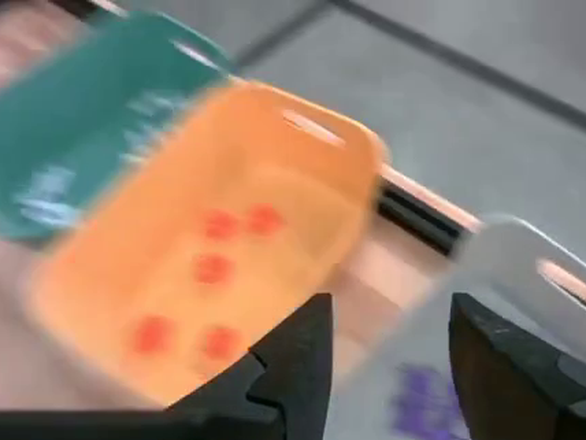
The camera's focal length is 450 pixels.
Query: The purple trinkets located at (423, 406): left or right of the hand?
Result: right
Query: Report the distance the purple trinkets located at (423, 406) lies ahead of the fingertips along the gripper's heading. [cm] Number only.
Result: 13.2
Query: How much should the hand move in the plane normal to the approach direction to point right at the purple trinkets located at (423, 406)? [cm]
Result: right: 3.1 and down: 13.7
